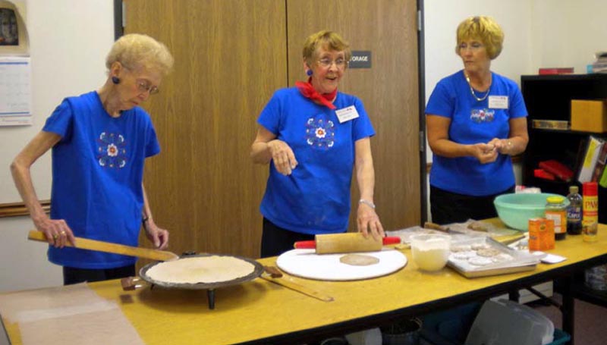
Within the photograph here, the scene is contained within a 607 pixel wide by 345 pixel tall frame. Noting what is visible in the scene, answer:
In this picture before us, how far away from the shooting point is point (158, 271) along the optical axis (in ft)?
5.72

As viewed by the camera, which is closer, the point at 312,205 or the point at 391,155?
the point at 312,205

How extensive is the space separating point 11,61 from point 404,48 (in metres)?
2.13

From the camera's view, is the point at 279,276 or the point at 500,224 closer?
the point at 279,276

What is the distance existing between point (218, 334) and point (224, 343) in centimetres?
5

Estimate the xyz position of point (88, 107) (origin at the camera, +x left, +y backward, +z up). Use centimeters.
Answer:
(65, -197, 20)

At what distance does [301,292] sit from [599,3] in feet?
10.8

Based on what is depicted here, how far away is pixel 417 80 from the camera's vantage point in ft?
12.7

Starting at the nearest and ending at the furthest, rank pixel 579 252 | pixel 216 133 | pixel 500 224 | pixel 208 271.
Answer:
pixel 208 271
pixel 579 252
pixel 500 224
pixel 216 133

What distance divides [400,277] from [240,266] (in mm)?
456

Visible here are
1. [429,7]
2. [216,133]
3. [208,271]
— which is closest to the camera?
[208,271]

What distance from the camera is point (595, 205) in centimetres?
220

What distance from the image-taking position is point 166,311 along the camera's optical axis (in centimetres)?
159

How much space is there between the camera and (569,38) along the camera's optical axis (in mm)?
4262

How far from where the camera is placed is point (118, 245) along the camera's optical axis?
6.07 feet

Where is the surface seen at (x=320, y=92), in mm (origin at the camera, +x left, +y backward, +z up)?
(-60, -2273, 279)

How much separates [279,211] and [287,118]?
1.07 ft

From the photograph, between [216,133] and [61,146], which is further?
[216,133]

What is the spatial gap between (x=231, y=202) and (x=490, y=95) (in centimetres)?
139

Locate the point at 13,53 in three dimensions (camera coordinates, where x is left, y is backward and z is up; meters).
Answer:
(1.24, -2.78, 0.51)

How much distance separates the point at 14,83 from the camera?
9.16 feet

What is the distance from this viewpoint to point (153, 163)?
3.12 metres

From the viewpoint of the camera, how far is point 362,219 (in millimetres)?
2076
